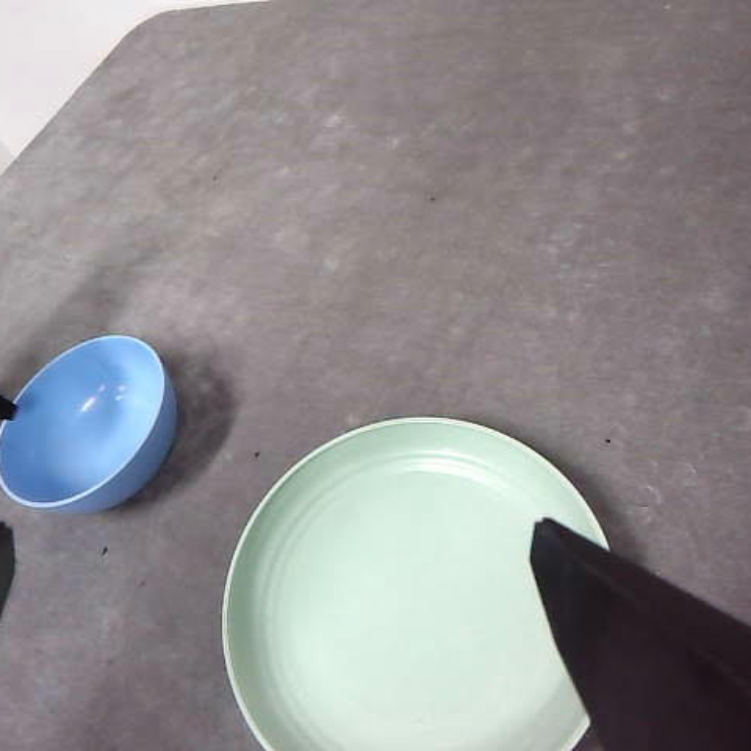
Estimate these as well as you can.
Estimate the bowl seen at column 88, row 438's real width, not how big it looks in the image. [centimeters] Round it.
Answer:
Probably around 13 cm.
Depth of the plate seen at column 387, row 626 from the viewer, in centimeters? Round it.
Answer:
37 cm.
